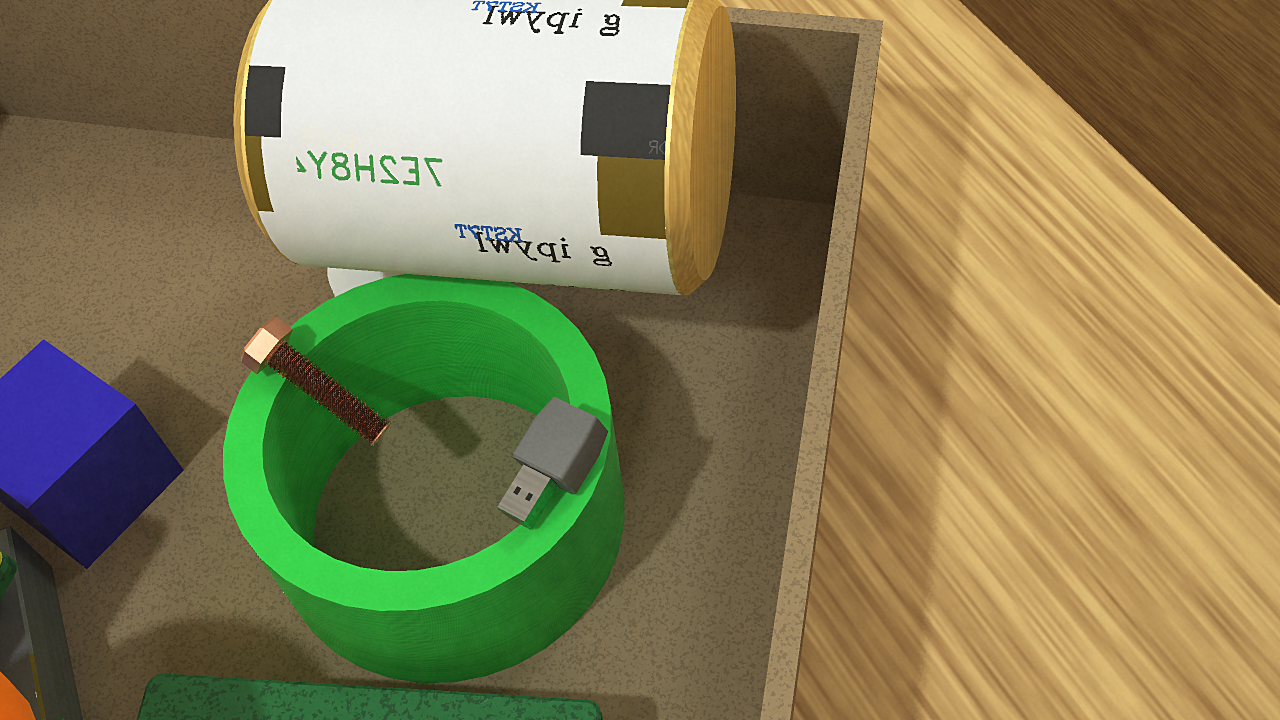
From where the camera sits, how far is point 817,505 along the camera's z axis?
0.285m

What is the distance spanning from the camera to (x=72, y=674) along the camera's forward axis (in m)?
0.349

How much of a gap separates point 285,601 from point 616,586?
8.8cm

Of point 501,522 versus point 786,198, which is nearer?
point 501,522

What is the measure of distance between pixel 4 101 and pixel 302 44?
200 millimetres

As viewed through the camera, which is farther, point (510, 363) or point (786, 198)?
point (786, 198)

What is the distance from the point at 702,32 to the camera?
11.89 inches

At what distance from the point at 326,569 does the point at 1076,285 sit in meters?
0.233

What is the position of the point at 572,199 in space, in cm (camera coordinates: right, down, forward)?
(-1.5, -3.6, 30.2)

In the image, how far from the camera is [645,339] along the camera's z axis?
15.62 inches

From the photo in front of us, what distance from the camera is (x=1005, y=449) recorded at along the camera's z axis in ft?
1.225

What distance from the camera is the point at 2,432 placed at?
349 millimetres

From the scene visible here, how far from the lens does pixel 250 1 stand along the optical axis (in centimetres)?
39.3

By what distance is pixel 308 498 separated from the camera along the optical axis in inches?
14.38

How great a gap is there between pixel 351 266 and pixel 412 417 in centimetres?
6.2

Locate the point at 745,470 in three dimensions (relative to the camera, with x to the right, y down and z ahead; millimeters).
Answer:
(29, 30, 371)

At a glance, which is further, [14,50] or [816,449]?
[14,50]
